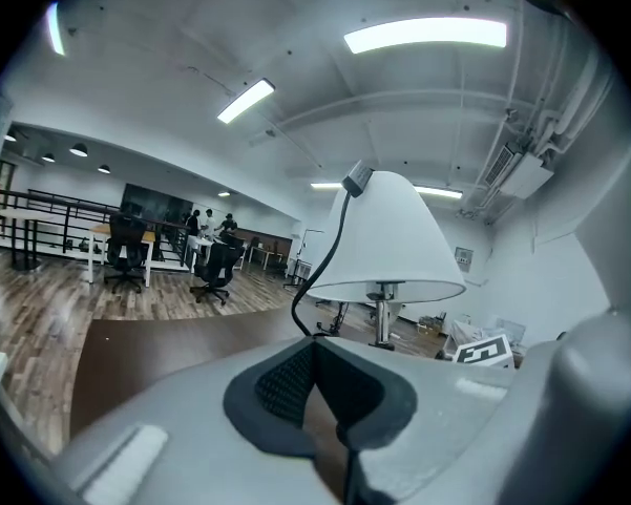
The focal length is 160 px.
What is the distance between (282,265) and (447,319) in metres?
4.877

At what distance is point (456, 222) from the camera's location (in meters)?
3.088

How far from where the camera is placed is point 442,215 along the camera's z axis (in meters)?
3.274

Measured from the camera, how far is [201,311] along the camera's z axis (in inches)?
64.90

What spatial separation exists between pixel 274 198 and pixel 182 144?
8.661ft

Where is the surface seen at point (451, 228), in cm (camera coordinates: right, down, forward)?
(328.2, -61.0, 313.9)

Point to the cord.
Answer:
(316, 275)

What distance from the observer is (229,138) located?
2839mm

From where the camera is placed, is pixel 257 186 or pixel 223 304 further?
pixel 257 186

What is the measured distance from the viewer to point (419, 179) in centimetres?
293.0

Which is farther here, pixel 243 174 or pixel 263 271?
pixel 263 271

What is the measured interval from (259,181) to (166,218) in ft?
9.539

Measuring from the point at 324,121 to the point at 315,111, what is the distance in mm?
221

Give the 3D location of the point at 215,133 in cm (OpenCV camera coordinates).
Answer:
(-208.7, -255.1, 258.2)

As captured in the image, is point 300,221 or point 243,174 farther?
point 300,221

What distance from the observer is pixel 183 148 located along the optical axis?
2229 millimetres

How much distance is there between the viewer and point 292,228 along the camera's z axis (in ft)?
16.757

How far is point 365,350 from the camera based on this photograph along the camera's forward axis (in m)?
0.082
